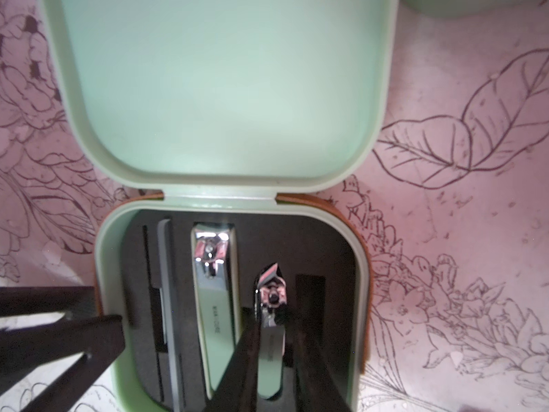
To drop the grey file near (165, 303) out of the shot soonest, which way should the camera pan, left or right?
right
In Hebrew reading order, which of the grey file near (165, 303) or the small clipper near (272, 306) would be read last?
the grey file
